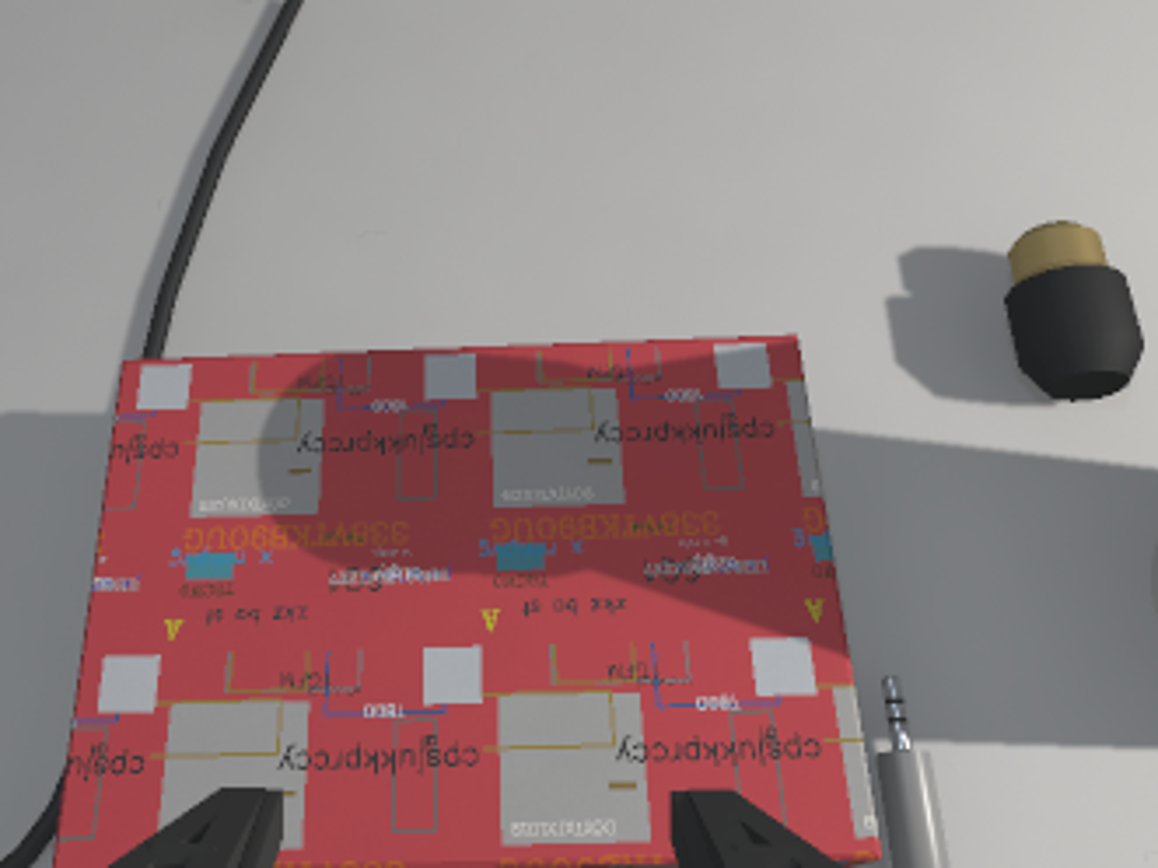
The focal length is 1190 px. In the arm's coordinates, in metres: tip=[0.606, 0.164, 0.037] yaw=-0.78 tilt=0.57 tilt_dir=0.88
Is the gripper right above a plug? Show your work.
Plug: pixel (911, 813)
Where the gripper would land: (500, 855)
Gap right in the picture ≈ 0.072 m
Gap up in the picture ≈ 0.010 m
Picture right, in the arm's axes = (cos(yaw), sin(yaw)) = (cos(-0.78), sin(-0.78)) = (0.711, -0.703)
Picture up, in the arm's axes = (-sin(yaw), cos(yaw)) = (0.703, 0.711)
Move = gap right × picture right + gap up × picture up = 0.072 × (0.711, -0.703) + 0.010 × (0.703, 0.711) = (0.058, -0.044) m
Target = tip + move = (0.606, 0.164) + (0.058, -0.044) = (0.664, 0.120) m
Length of the move = √(0.058² + (-0.044)²) = 0.073 m
Lined up (within 0.02 m)? 0.073 ≥ 0.02, so no
